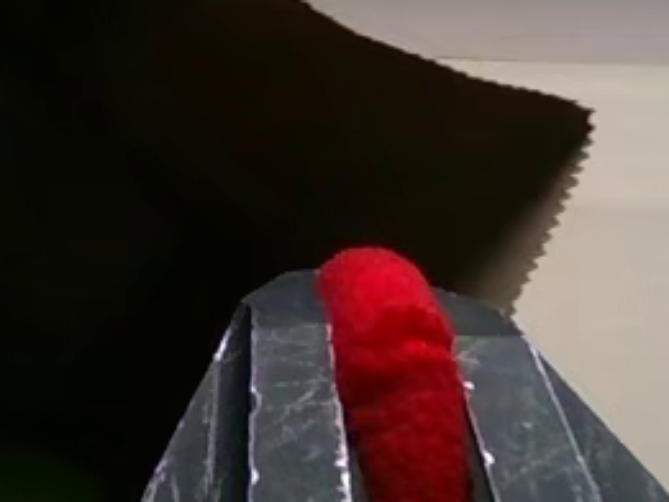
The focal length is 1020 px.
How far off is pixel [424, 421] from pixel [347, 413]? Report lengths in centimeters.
0.5 cm
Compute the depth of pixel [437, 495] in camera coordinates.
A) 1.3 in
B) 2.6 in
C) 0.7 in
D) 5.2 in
B)
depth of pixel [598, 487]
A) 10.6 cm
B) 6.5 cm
B)
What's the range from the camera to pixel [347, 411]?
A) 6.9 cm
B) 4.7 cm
A)
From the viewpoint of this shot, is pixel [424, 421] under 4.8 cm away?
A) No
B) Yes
A)
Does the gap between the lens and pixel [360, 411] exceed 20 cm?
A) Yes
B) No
B)
